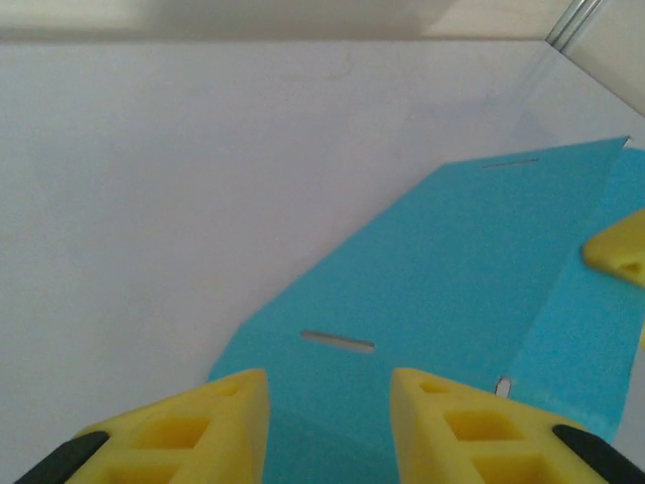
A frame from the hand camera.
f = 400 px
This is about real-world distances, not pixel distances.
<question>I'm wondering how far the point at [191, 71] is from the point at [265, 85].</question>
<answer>64 mm.</answer>
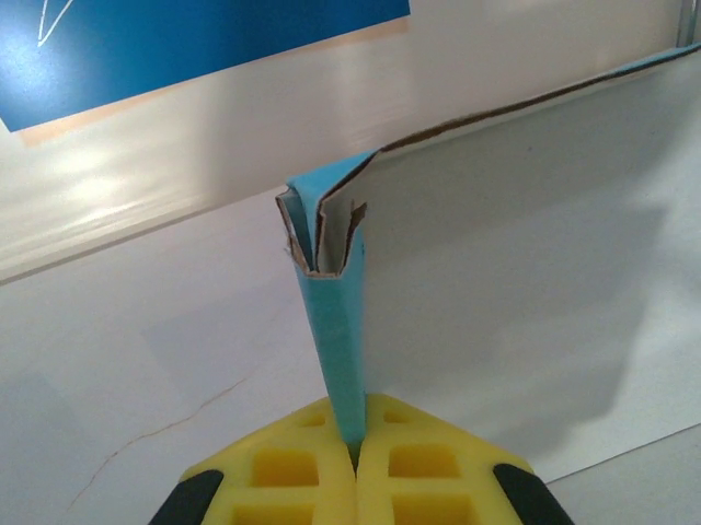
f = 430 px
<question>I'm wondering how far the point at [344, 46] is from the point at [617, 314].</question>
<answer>433 mm.</answer>
